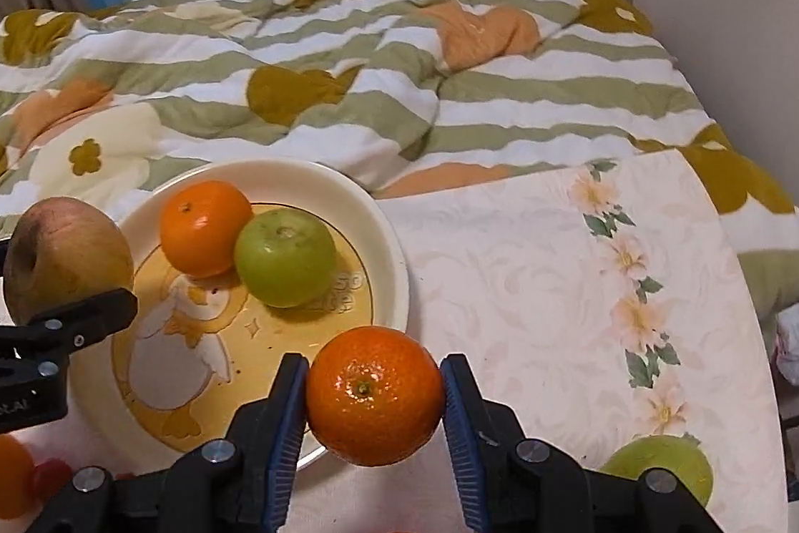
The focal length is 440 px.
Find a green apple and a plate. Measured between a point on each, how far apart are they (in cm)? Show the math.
Green apple: at (285, 251), depth ≈ 20.5 cm
Plate: at (165, 383), depth ≈ 21.9 cm
Gap in the image plane ≈ 10.4 cm
Depth gap = 21.9 - 20.5 = 1.4 cm
Distance = √(gap in the image plane² + depth gap²) = √(10.4² + 1.4²) = 10.5 cm
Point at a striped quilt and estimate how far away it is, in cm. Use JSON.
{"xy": [408, 77], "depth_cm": 58.9}
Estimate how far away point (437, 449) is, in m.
0.20
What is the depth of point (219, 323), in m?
0.24
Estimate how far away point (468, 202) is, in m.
0.30
